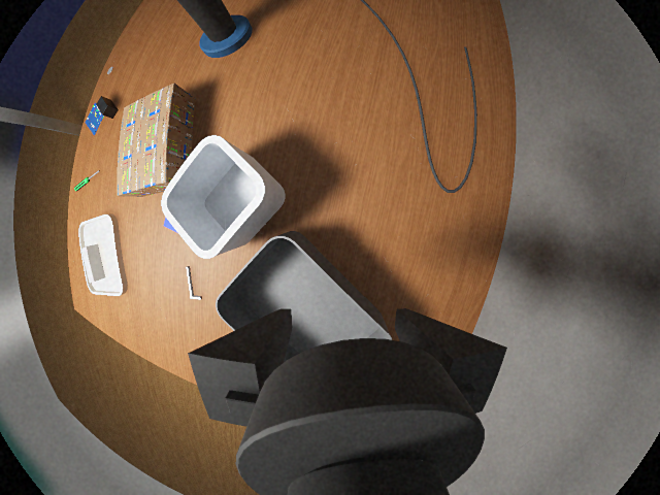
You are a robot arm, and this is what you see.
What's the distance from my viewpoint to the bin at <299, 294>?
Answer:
30.8 centimeters
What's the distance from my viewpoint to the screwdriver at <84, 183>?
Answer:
28.5 centimeters
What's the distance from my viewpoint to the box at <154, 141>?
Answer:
22.6 centimeters
